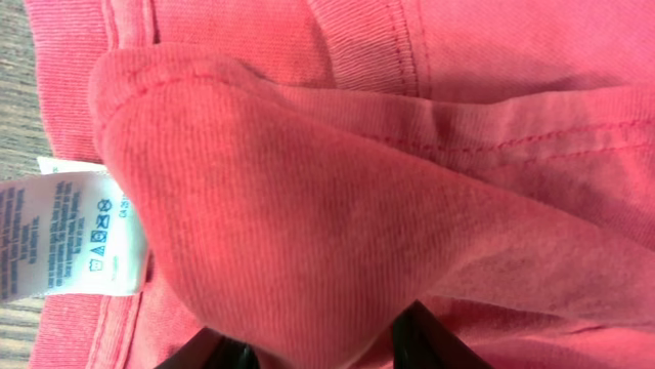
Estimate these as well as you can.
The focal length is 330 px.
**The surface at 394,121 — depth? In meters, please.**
0.087

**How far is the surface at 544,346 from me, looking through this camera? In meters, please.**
0.120

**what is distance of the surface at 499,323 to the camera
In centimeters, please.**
10.7

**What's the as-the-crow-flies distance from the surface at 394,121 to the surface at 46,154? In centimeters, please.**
8.6

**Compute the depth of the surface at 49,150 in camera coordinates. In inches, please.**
3.1

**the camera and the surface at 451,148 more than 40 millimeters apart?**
Yes.

